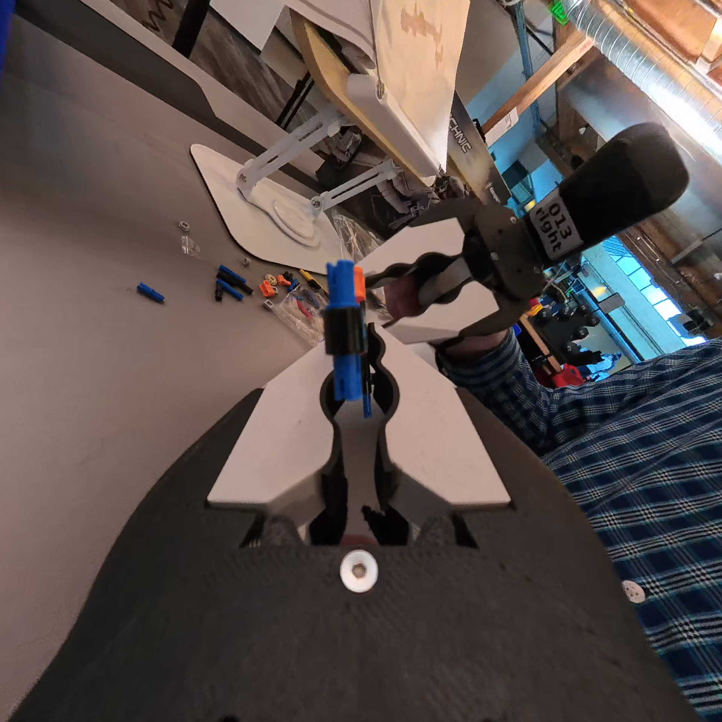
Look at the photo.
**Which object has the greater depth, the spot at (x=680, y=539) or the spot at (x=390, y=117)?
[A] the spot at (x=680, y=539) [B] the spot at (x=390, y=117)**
B

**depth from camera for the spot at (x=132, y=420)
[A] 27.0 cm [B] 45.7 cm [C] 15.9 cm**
C

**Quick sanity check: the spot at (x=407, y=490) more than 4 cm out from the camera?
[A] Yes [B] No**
A

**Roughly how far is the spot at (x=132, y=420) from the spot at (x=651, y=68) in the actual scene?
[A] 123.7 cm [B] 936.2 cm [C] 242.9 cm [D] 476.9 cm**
D

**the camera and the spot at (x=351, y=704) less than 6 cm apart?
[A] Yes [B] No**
A

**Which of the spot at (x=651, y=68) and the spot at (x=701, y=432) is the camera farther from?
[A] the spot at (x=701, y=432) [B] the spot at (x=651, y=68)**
B

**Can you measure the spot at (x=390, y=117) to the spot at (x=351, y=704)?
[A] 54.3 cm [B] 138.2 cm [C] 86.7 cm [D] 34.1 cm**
D

